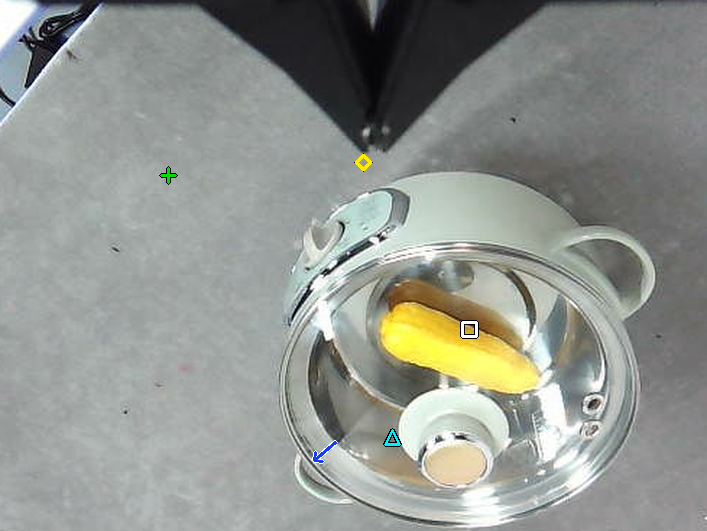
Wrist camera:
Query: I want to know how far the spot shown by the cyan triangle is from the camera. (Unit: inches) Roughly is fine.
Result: Roughly 21 inches from the viewpoint.
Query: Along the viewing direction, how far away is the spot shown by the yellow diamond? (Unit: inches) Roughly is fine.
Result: That's 20 inches.
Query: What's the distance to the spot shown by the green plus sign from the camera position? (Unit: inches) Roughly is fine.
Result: 21 inches.
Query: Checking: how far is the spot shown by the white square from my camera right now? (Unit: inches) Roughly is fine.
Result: It's 20 inches away.
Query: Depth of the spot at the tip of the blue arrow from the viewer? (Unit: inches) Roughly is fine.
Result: 19 inches.
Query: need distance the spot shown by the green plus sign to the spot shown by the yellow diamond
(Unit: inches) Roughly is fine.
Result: My estimate is 6 inches.
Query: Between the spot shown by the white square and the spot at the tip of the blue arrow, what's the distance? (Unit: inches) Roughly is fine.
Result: Best guess: 6 inches.
